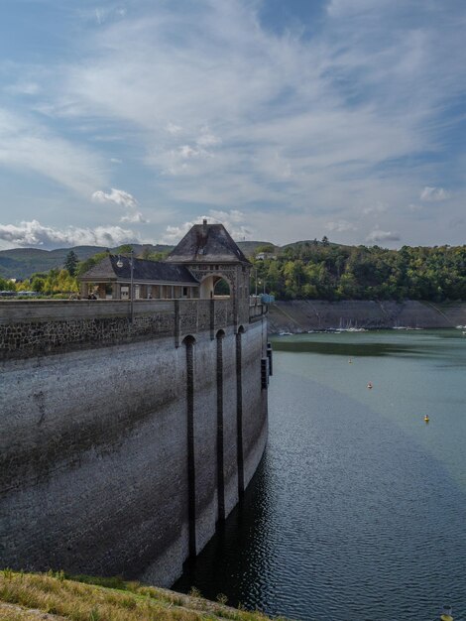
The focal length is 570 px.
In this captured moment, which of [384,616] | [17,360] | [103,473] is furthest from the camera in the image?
[384,616]

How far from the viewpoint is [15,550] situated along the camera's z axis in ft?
46.8

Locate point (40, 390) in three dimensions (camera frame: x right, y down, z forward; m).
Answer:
(-5.19, 2.15, 15.43)

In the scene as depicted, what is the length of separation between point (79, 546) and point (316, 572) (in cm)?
1329

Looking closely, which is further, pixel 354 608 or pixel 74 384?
pixel 354 608

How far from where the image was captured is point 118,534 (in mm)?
19172

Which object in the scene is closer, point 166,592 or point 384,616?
point 166,592

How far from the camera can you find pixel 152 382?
22.6 metres

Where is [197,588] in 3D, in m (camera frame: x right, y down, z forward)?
(-1.49, 11.81, 24.34)

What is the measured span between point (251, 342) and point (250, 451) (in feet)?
26.1

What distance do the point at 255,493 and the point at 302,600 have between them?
11766 mm

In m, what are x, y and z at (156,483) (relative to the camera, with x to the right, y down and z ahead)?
(-3.01, 6.78, 22.47)

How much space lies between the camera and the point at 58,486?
1605 cm

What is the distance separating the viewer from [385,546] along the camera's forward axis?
28500 millimetres

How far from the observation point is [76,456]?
1706 centimetres

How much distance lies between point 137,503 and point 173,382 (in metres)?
5.69

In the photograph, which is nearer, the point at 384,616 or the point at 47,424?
the point at 47,424

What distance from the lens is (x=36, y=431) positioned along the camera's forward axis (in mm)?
15188

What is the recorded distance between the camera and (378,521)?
3130cm

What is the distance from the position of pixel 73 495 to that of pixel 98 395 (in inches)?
125

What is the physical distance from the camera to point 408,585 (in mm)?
25062

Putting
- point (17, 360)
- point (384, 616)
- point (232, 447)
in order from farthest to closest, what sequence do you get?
1. point (232, 447)
2. point (384, 616)
3. point (17, 360)

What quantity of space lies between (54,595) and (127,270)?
19674mm
